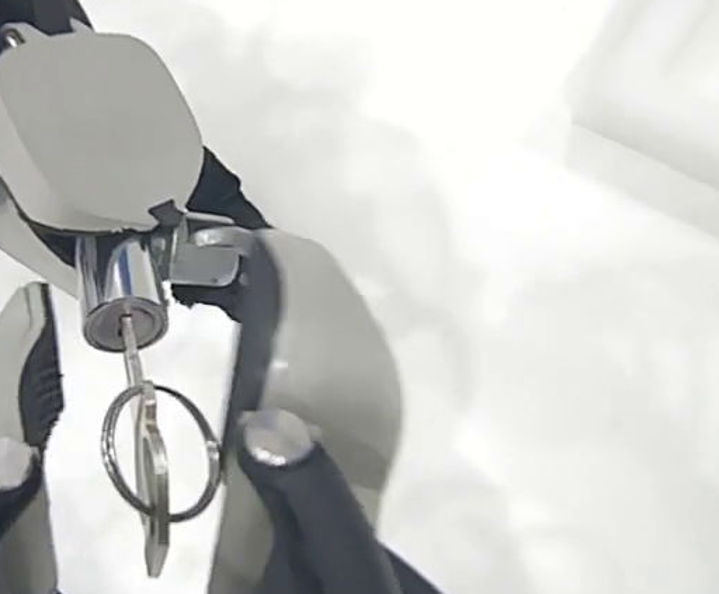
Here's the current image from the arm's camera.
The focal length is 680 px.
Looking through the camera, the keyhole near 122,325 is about 0.13 metres away.
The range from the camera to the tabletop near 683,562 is 0.39 metres.
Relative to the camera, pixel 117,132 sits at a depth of 0.14 metres.
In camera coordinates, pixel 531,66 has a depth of 0.39 metres.
